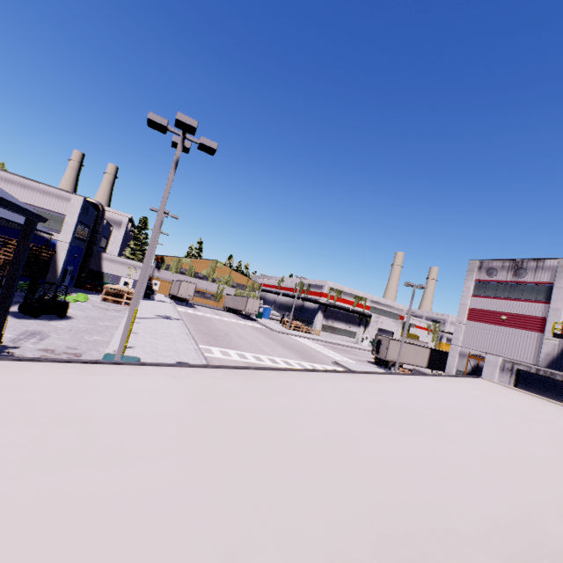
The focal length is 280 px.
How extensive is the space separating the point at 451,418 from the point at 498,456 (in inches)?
26.1

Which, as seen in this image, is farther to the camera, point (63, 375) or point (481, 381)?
point (481, 381)

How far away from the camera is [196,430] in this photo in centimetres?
184

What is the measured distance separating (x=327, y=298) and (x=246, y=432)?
55069mm

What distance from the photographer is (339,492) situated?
58.6 inches

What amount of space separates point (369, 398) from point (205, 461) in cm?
207

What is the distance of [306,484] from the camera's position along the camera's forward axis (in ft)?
4.94

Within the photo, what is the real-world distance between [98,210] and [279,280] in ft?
154

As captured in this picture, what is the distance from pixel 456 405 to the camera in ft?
11.0

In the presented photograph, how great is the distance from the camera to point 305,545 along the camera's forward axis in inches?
44.8

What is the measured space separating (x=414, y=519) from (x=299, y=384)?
1.78 meters

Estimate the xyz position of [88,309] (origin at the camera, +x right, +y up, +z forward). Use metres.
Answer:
(-16.77, -2.41, 24.45)

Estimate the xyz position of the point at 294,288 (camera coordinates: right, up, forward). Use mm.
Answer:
(3076, -1591, 67875)

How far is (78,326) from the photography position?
18234mm

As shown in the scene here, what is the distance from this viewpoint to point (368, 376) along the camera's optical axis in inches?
155

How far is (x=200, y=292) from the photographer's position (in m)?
62.9

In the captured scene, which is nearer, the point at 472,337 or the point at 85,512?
the point at 85,512

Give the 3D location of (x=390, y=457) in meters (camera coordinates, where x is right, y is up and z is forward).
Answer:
(0.74, -1.20, 1.92)

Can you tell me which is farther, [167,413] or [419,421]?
[419,421]

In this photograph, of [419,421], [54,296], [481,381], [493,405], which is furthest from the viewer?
[54,296]

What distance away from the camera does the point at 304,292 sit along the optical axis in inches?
2475

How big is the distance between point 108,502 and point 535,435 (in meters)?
3.67

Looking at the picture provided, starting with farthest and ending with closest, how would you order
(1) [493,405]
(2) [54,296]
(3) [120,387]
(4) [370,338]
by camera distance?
(4) [370,338], (2) [54,296], (1) [493,405], (3) [120,387]
